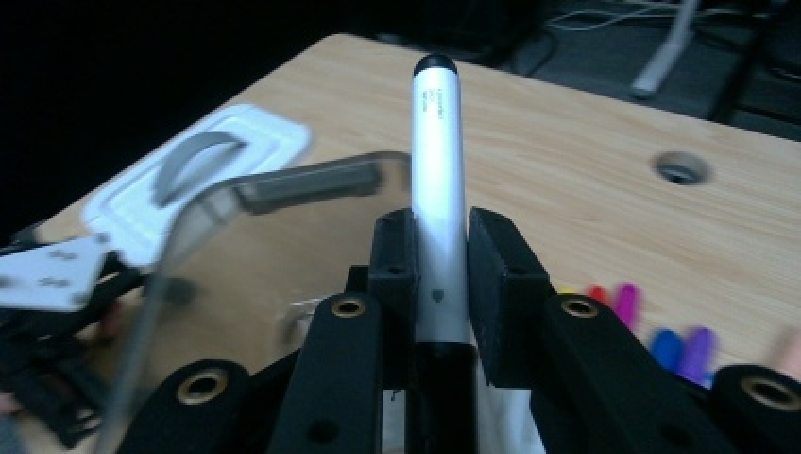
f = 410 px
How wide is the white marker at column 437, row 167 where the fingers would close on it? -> approximately 0.5 inches
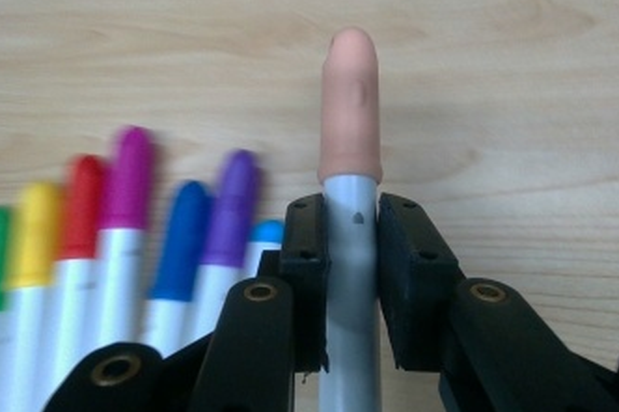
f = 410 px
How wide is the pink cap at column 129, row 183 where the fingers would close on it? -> approximately 0.6 inches
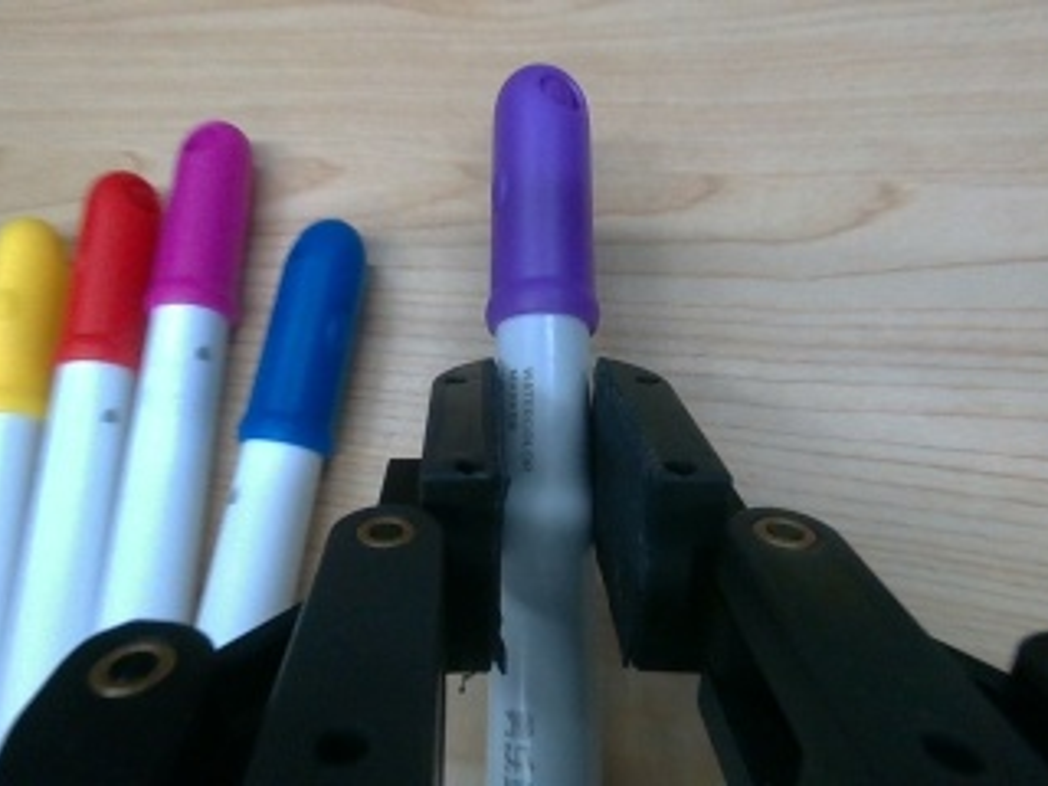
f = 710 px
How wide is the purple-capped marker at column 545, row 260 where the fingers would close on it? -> approximately 0.6 inches
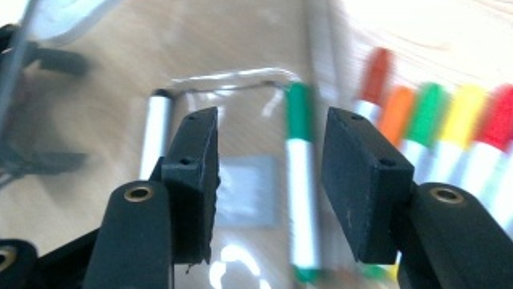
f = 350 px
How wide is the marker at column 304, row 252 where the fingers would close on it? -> approximately 0.7 inches
